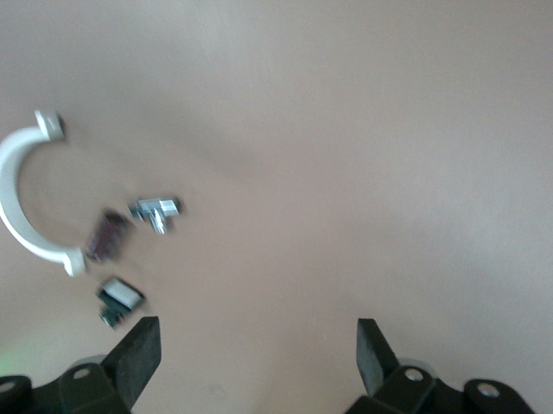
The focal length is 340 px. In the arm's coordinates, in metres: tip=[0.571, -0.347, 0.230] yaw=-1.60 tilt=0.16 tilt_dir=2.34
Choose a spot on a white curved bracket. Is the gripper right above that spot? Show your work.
White curved bracket: at (23, 140)
Where the gripper would land: (293, 222)
Gap right in the image: about -0.319 m
Gap up in the image: about 0.103 m
Image right, in the arm's axes = (cos(yaw), sin(yaw)) = (cos(-1.60), sin(-1.60)) = (-0.029, -1.000)
Image up, in the arm's axes = (-sin(yaw), cos(yaw)) = (1.000, -0.029)
Move = gap right * image right + gap up * image up = -0.319 * (-0.029, -1.000) + 0.103 * (1.000, -0.029) = (0.112, 0.316) m
Goal = tip + move = (0.571, -0.347) + (0.112, 0.316) = (0.683, -0.031) m
Length of the move = sqrt(0.112^2 + 0.316^2) = 0.335 m
Lined up (within 0.02 m)? 0.335 >= 0.02, so no
